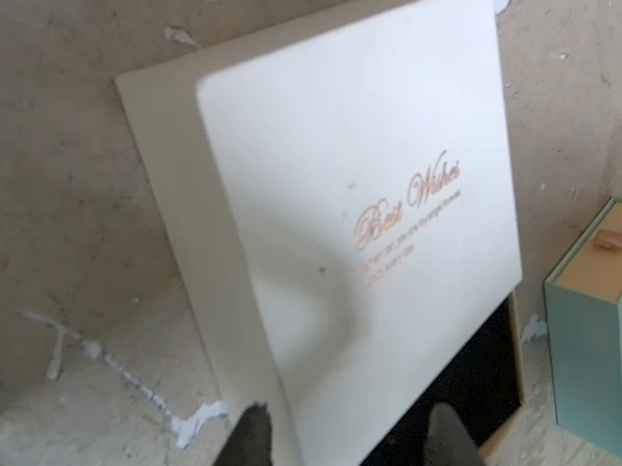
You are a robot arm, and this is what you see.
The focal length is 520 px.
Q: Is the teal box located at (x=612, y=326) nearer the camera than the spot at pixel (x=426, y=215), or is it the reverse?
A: The spot at pixel (x=426, y=215).
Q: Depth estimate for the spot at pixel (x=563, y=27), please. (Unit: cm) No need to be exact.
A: Somewhere near 23 centimeters.
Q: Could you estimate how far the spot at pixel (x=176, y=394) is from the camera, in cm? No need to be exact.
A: The spot at pixel (x=176, y=394) sits about 14 centimeters away.
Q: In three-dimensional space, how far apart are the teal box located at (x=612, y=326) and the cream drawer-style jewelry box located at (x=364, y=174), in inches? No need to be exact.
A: Looks like 7 inches.
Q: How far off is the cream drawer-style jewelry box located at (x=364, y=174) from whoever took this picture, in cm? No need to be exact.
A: 11 centimeters, roughly.
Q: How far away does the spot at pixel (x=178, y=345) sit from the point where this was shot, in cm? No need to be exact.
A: Roughly 13 centimeters from the viewpoint.
